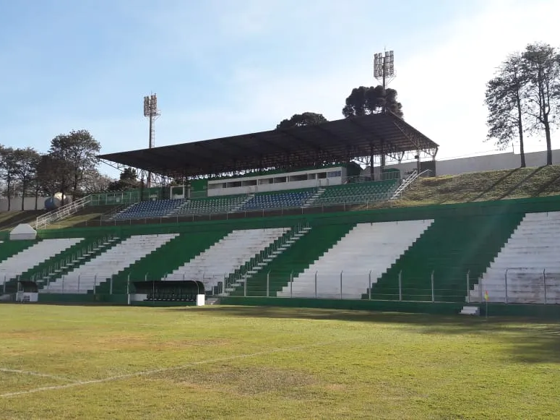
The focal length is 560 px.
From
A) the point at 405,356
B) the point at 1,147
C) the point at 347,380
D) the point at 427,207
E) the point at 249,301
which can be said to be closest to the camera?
the point at 347,380

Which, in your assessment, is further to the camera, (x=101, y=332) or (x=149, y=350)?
(x=101, y=332)

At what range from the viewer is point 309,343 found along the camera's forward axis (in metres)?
13.0

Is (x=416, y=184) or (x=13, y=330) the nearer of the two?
(x=13, y=330)

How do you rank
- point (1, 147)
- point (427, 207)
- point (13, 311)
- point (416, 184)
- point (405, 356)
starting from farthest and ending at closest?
point (1, 147) > point (416, 184) > point (427, 207) > point (13, 311) > point (405, 356)

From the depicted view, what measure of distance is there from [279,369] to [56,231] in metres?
44.4

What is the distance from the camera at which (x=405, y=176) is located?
49594 millimetres

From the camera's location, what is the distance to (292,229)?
3960 centimetres

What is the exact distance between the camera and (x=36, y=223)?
53.4 metres

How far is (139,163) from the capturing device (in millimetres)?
61499

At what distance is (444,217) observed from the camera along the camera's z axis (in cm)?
3502

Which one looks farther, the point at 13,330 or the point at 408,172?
the point at 408,172

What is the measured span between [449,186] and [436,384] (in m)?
40.4

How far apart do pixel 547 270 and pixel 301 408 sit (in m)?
22.6

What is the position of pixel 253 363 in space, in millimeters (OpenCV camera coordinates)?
(-454, 2687, 9856)

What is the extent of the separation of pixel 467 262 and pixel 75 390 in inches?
953

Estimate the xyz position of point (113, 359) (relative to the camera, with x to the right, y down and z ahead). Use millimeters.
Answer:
(-2999, 2699, 10163)

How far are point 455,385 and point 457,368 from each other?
1.53 metres

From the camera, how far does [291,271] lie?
1255 inches

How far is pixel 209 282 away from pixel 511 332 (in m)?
20.2

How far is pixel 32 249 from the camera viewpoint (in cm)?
4683

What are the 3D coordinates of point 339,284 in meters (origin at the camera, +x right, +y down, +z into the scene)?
(3.09, 3.84, 29.14)

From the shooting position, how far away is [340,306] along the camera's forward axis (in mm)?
27526
